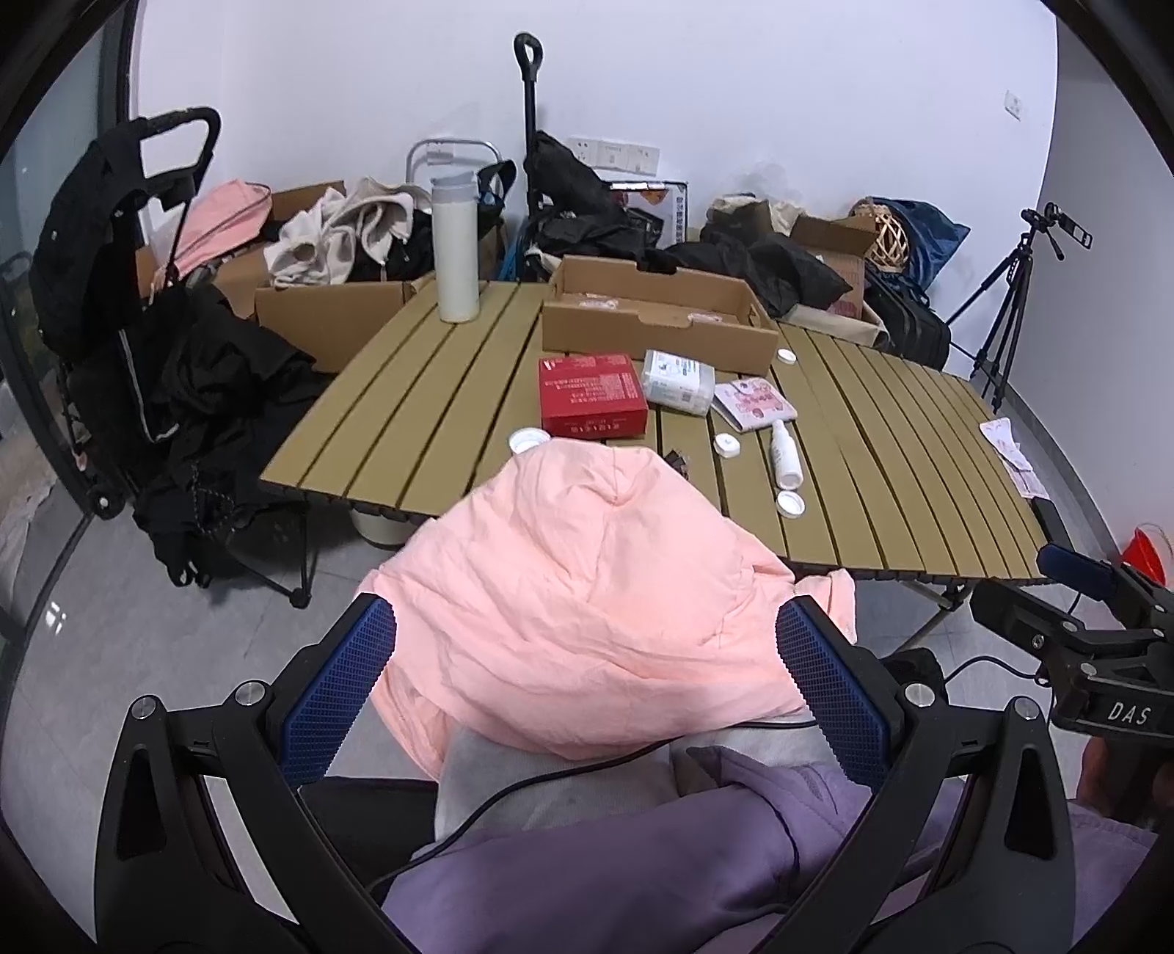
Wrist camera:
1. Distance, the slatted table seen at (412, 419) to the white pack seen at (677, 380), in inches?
11.4 inches
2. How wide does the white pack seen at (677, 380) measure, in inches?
3.3 inches
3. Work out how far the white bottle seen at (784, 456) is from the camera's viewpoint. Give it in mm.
430 millimeters
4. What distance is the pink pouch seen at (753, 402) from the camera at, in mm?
504 millimeters
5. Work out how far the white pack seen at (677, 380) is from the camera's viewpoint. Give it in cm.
47.2 centimeters
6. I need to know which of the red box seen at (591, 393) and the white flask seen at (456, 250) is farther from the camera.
the white flask
